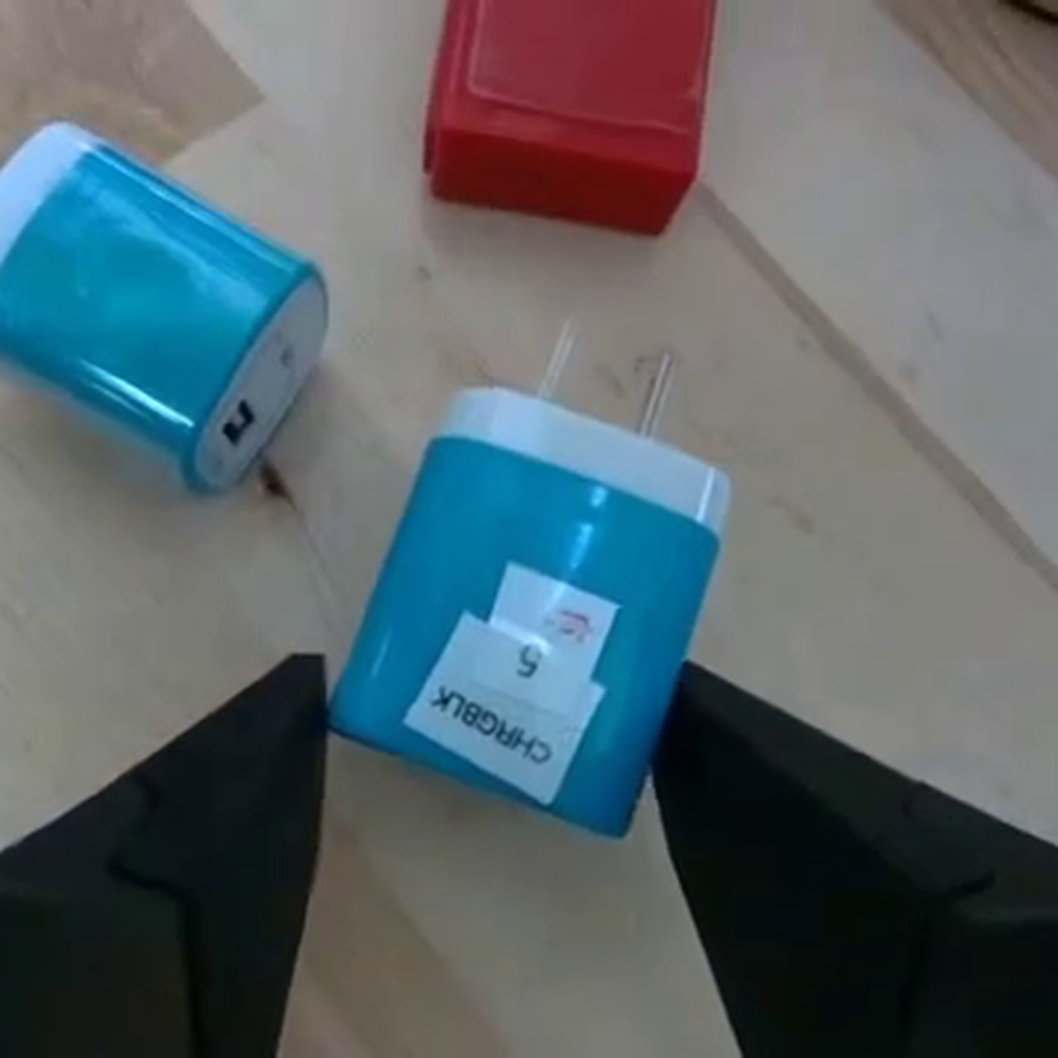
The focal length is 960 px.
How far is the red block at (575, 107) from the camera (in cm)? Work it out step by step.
Real span ≈ 3.4 cm
Edge pixels: (434, 93), (703, 120)
Span in the image = √((703 - 434)² + (120 - 93)²) = 270 px
Depth = focal length · real span / span in the image = 960 · 3.4 / 270 = 12.1 cm
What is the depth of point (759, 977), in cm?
8.0
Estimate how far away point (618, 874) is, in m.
0.112
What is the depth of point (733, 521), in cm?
12.3
